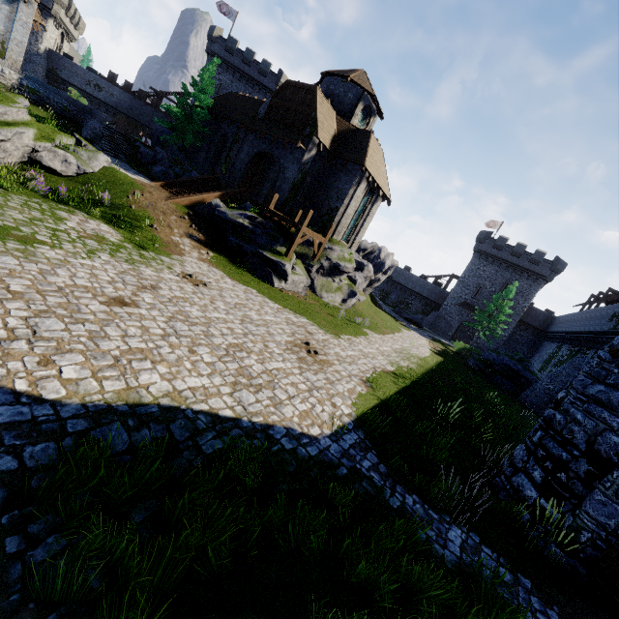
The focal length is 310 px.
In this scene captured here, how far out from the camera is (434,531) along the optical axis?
6.19 m

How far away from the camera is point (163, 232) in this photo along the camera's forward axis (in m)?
15.8

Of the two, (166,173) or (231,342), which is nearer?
(231,342)

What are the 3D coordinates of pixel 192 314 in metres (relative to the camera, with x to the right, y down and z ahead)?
(-3.44, 0.16, 9.14)

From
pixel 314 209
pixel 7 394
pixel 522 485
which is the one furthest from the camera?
pixel 314 209

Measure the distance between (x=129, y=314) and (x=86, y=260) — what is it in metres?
3.16

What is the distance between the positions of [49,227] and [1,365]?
7.61 metres

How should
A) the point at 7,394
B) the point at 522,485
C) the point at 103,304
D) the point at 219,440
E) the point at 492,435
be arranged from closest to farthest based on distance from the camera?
the point at 7,394 → the point at 219,440 → the point at 103,304 → the point at 522,485 → the point at 492,435

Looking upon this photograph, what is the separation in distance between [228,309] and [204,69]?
91.9ft

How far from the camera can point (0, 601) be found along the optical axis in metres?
2.68

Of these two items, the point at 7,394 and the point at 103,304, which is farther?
the point at 103,304

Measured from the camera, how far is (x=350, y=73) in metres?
25.2

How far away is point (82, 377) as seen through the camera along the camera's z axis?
4.98 metres

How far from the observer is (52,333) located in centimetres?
550

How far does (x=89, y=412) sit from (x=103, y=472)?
39.8 inches

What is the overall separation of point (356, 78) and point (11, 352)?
28787 millimetres

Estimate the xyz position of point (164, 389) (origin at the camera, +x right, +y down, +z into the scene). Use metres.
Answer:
(-2.70, 1.49, 5.77)

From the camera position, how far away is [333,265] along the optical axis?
73.2ft

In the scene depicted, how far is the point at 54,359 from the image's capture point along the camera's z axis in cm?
499

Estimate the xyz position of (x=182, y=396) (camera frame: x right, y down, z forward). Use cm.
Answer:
(-241, 164, 586)

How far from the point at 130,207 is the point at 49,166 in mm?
3804

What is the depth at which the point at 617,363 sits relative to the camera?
8.12m

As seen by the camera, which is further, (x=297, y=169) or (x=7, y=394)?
(x=297, y=169)
